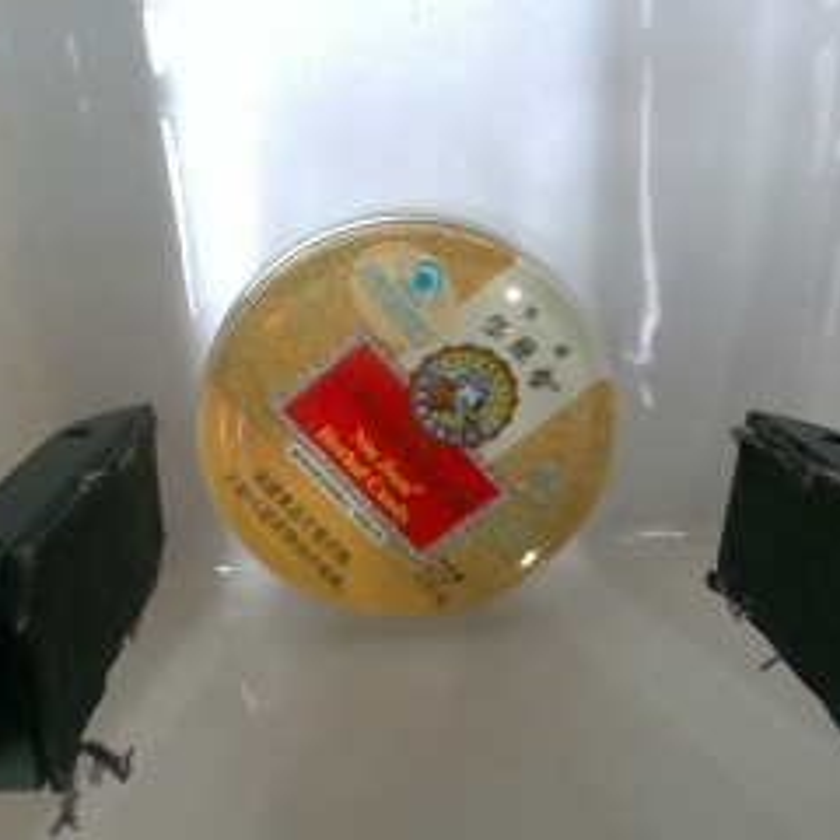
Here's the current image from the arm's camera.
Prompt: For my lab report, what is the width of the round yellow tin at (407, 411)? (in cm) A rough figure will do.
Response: about 7 cm

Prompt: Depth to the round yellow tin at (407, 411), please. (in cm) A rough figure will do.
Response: about 12 cm

